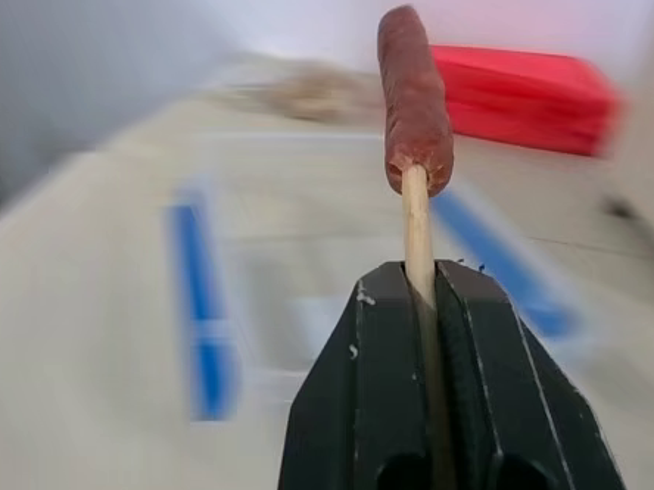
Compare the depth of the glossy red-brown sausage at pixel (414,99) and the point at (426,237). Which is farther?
the glossy red-brown sausage at pixel (414,99)

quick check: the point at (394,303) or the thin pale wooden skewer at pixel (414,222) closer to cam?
the point at (394,303)

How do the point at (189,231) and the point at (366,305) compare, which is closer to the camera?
the point at (366,305)

